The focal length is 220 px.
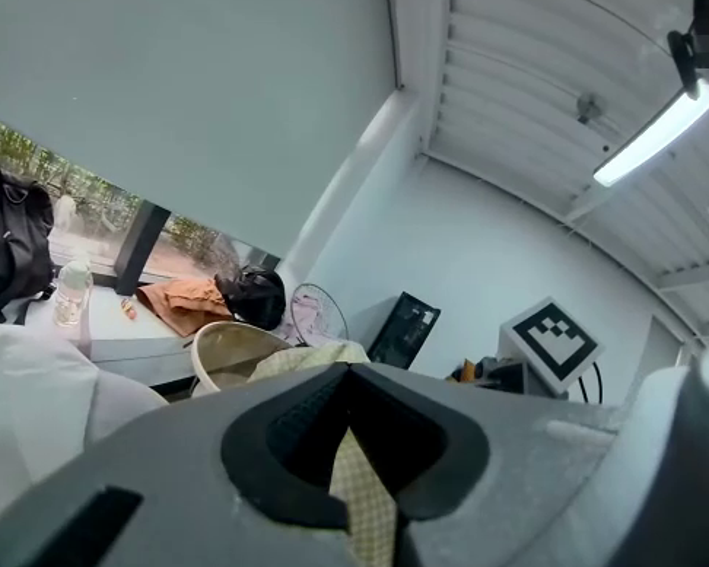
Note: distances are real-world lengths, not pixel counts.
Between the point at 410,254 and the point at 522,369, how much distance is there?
2.355 meters

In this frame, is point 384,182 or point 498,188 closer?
point 384,182

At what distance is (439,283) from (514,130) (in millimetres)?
1782

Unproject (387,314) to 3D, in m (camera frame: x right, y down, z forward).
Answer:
(0.356, 0.336, 2.388)

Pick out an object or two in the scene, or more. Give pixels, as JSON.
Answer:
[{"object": "cloth", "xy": [366, 507]}]

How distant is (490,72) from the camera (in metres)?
1.154

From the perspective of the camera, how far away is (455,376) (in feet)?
7.148

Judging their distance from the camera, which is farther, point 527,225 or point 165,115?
point 527,225

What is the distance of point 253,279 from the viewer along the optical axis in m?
1.161

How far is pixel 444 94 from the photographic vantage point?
64.24 inches

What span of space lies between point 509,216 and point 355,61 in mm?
2338

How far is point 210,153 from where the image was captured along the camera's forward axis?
0.637 m

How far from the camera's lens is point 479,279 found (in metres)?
2.250

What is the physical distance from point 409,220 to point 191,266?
2.164m

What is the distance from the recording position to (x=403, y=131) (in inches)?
64.05

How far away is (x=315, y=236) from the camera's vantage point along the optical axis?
4.946 feet

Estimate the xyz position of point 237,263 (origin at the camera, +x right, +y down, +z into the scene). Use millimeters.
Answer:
(-837, -132, 1447)

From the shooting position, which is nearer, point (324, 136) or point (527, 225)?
point (324, 136)
